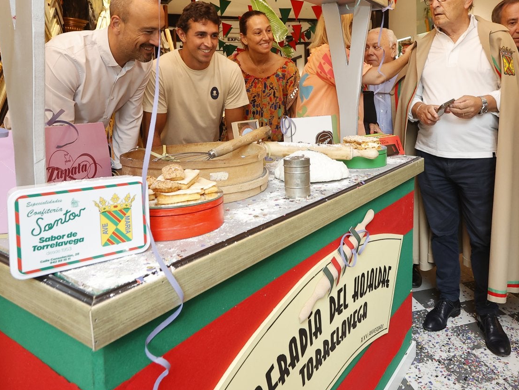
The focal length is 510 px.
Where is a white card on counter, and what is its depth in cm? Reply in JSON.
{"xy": [74, 224], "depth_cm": 91.6}
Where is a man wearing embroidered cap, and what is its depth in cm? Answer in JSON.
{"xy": [473, 156], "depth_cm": 237.5}
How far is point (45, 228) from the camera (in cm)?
89.0
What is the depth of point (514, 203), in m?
2.370
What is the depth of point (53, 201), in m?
0.888
